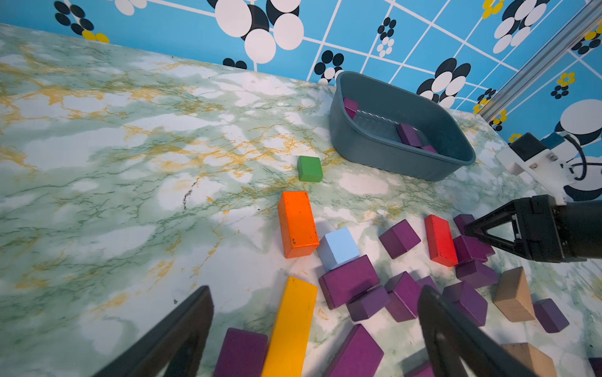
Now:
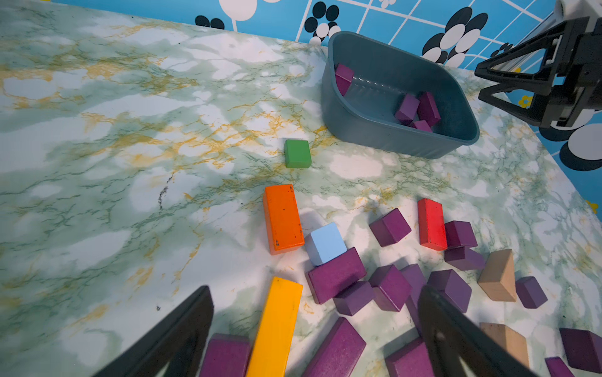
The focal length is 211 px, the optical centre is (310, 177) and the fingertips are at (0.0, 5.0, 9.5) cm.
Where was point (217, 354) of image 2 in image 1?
[235, 347]
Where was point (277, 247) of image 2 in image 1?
[294, 246]
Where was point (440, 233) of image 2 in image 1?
[449, 247]
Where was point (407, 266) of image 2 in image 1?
[419, 280]
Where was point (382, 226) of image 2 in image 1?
[392, 235]
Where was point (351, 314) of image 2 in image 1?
[367, 316]
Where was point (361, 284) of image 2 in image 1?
[375, 289]
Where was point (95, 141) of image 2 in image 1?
[132, 148]
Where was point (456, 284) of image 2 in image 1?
[470, 296]
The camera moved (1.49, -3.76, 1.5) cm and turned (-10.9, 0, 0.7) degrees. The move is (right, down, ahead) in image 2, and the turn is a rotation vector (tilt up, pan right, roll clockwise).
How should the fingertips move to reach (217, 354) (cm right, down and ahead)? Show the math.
Same point in image 1: (235, 347)
Lens distortion: small
Without the rotation = (235, 347) rotated by (10.9, 0, -0.7) degrees = (246, 290)
Disparity in y = 290 − 354 = -64 px
Pixels from centre = 290 − 177 = 113 px
Depth = (focal length × move down − pixels from centre × move ahead) / disparity = (211 × (-3.76) − 113 × 1.5) / (-64) = (-793.36 − 169.5) / (-64) = -962.86 / (-64) = 15.0 cm
Right of the camera ≈ -6.7 cm
Down from the camera ≈ 11.8 cm
Offset = (right, down, depth) − fingertips = (-6.7, 11.8, 15.0) − (0.0, 5.0, 9.5) = (-6.7, 6.8, 5.5) cm
If I closed now, would that point be between the fingertips? no
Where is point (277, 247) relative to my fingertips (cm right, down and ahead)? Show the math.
Same point in image 1: (294, 246)
Lens distortion: small
Without the rotation = (294, 246) rotated by (10.9, 0, -0.7) degrees = (295, 204)
Disparity in y = 204 − 247 = -43 px
Pixels from centre = 204 − 177 = 27 px
Depth = (focal length × move down − pixels from centre × move ahead) / disparity = (211 × (-3.76) − 27 × 1.5) / (-43) = (-793.36 − 40.5) / (-43) = -833.86 / (-43) = 19.4 cm
Right of the camera ≈ -3.1 cm
Down from the camera ≈ 6.1 cm
Offset = (right, down, depth) − fingertips = (-3.1, 6.1, 19.4) − (0.0, 5.0, 9.5) = (-3.1, 1.1, 9.9) cm
If I closed now, would that point be between the fingertips? no
